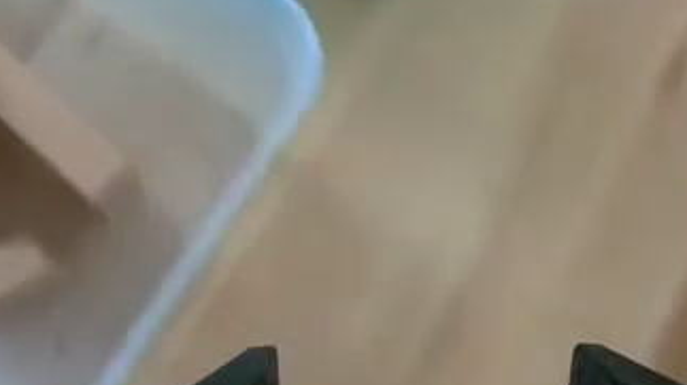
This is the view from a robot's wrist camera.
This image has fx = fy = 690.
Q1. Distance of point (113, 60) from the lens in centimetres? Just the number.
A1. 21.9

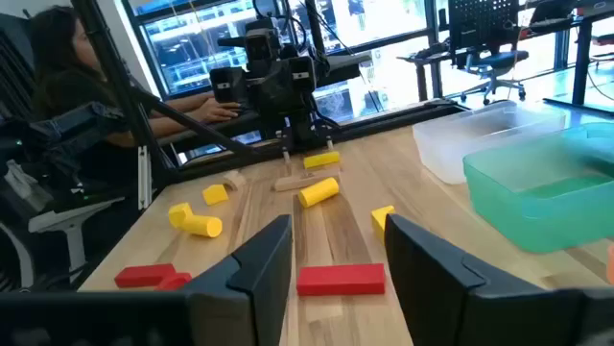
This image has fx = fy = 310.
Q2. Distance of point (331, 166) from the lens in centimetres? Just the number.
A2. 63.1

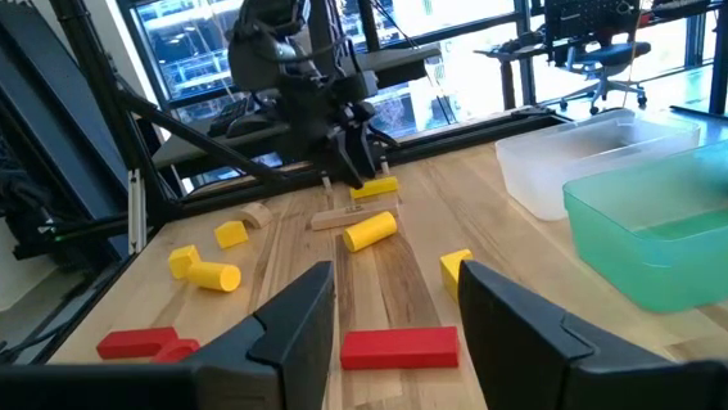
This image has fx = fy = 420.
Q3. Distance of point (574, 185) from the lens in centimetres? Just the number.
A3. 38.3

